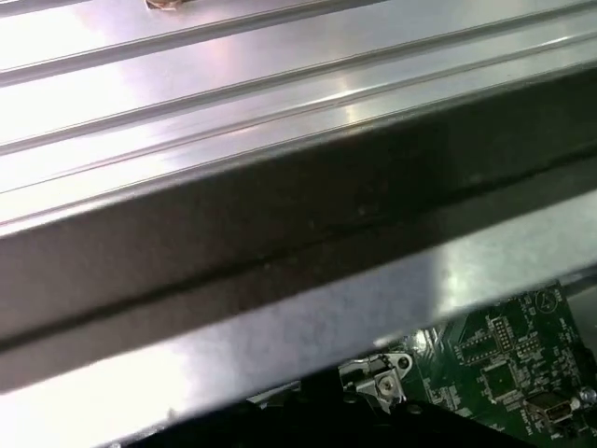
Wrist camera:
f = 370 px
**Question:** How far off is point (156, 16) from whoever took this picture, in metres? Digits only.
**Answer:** 0.206

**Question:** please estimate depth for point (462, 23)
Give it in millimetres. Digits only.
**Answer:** 222

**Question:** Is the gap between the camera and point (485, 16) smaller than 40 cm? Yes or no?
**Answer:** Yes

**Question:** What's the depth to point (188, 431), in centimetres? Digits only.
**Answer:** 9.1

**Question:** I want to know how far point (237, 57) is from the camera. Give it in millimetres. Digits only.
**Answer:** 208

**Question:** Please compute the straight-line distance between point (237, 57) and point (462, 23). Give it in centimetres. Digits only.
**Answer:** 13.8

